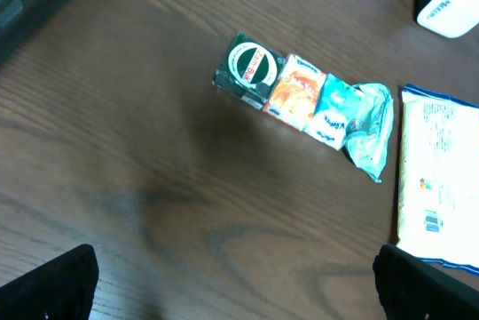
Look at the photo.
Q1. Left or right: which way must the jaws travel to line up with the small barcode? Tell me briefly.
A1. Right, I think.

Q2. How far must the jaws travel forward to reach the level of the small barcode? I need it in inches. Tell me briefly.
A2. 8.2 in or so.

